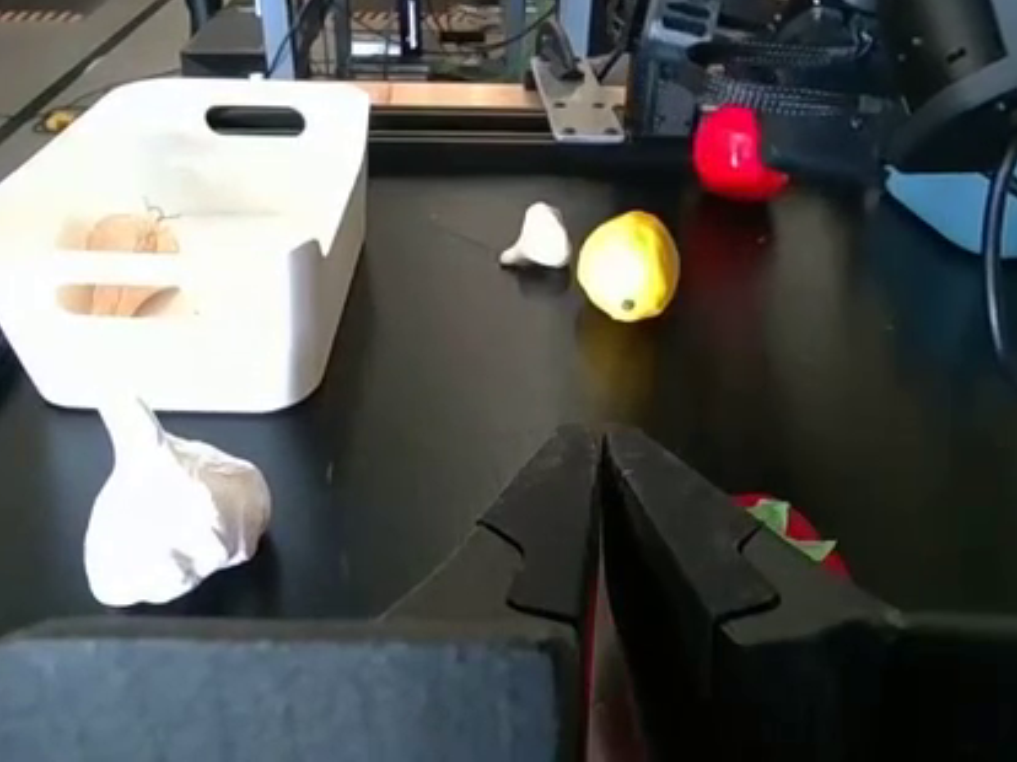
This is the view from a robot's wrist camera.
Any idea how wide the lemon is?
5.2 cm
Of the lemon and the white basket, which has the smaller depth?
the lemon
